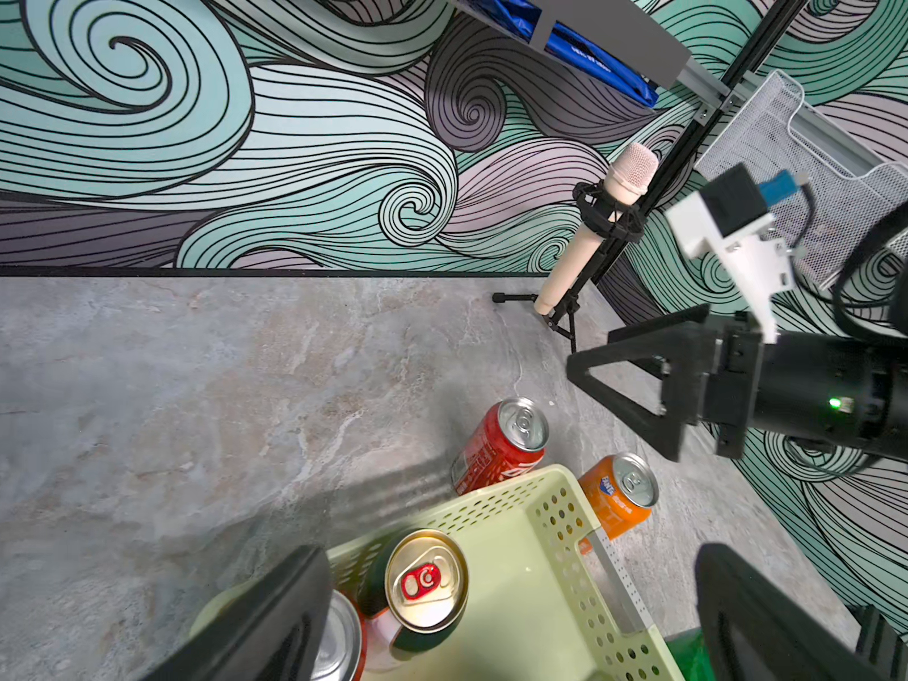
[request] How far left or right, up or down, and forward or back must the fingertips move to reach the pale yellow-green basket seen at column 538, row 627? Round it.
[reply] 3 cm right / 29 cm down / 14 cm forward
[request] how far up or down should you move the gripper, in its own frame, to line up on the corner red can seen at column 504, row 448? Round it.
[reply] 14 cm down
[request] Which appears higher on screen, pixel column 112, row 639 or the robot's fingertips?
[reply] the robot's fingertips
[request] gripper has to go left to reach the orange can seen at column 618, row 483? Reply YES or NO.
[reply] NO
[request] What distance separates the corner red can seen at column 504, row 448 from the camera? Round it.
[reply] around 33 cm
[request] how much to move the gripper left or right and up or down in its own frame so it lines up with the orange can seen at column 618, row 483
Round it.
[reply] 10 cm right / 18 cm down
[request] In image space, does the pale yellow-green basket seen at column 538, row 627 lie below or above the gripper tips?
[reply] below
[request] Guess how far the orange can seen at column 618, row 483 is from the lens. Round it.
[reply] around 36 cm
